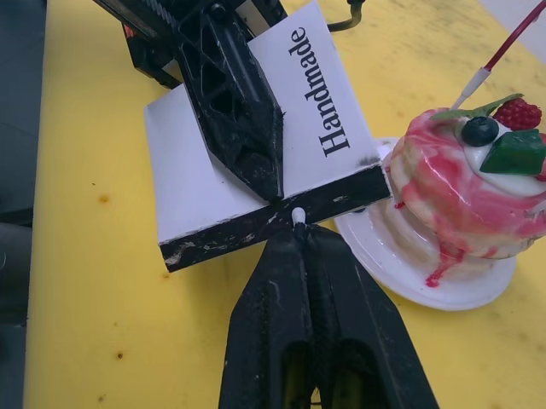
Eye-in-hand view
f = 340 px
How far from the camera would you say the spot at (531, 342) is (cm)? 19.2 centimeters
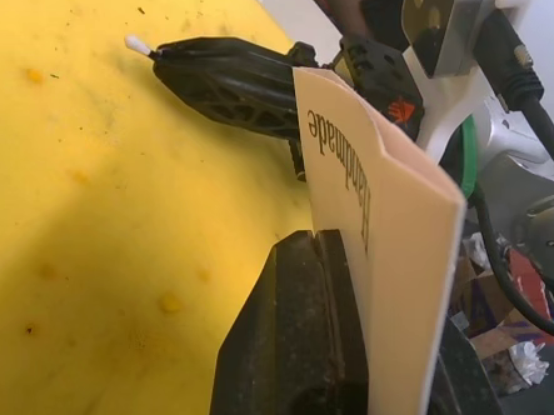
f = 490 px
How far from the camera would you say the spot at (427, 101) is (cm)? 19.3 centimeters
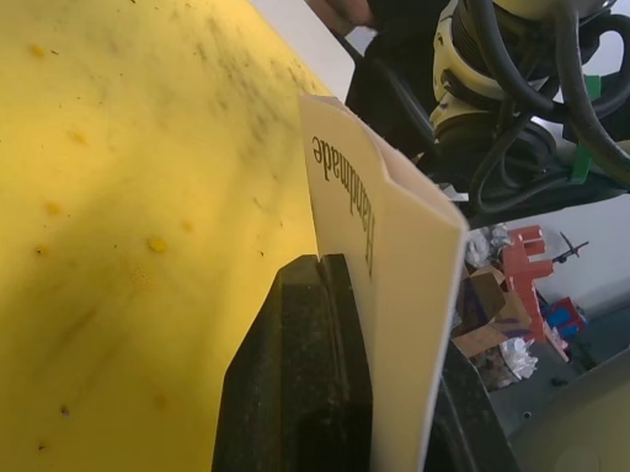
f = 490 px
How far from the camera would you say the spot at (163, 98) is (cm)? 20.7 centimeters
